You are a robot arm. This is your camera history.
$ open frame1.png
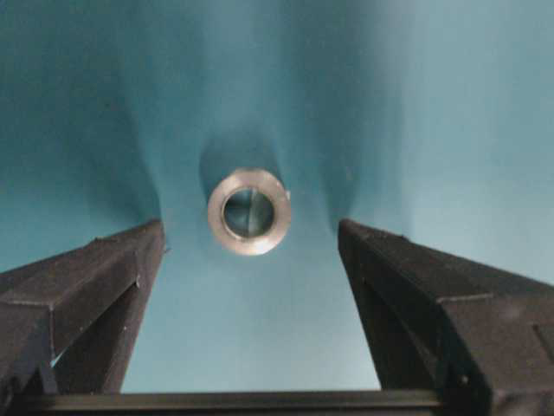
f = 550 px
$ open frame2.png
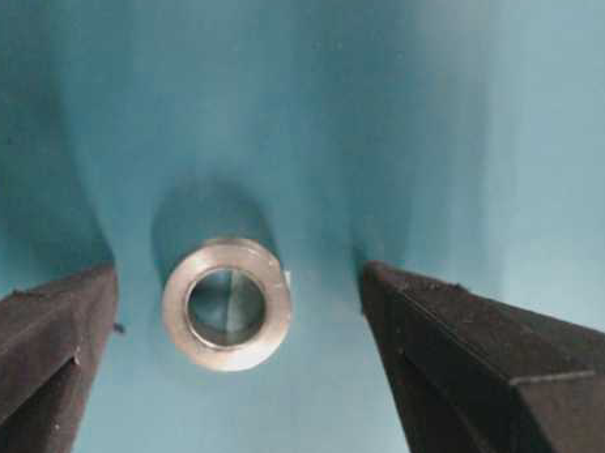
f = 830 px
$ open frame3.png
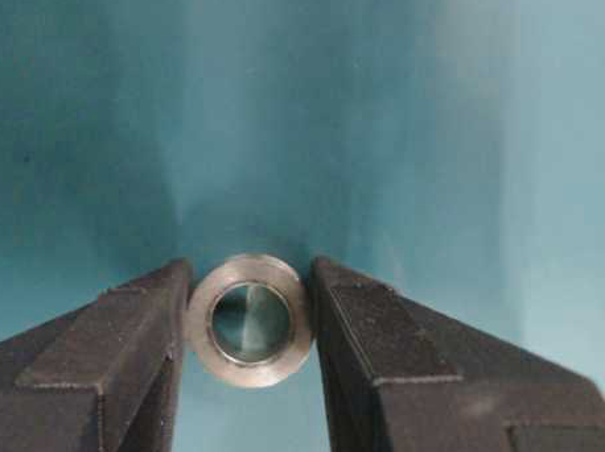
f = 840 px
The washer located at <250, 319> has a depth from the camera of 15.8 centimeters.
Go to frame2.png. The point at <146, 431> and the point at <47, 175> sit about 4.8 centimeters from each other.
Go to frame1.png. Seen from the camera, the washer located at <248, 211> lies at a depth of 14.7 centimeters.
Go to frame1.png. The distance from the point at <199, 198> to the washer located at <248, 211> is 1.3 centimeters.
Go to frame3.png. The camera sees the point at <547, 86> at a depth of 13.7 centimeters.
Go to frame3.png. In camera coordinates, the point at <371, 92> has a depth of 13.5 centimeters.
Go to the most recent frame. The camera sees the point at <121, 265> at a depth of 13.5 centimeters.
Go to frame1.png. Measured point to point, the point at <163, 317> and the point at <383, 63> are 9.0 centimeters apart.
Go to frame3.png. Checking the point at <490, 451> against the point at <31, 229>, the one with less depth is the point at <490, 451>.
